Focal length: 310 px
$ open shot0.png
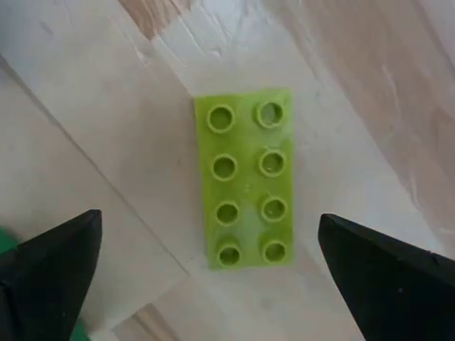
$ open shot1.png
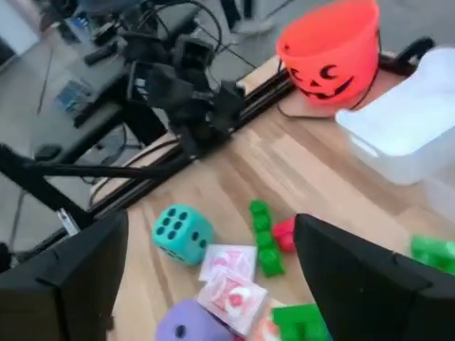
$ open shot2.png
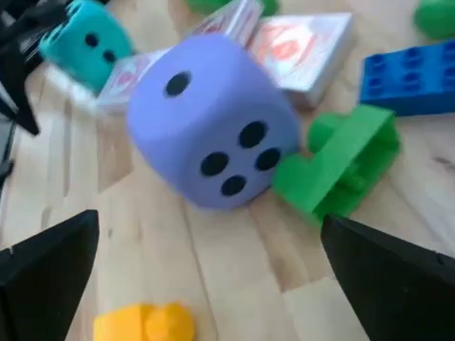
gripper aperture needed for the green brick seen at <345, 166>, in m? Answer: 0.044
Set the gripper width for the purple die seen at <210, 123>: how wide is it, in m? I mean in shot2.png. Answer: 0.076
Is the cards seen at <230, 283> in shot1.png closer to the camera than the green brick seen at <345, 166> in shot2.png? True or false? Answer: false
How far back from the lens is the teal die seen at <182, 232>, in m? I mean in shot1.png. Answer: 0.512
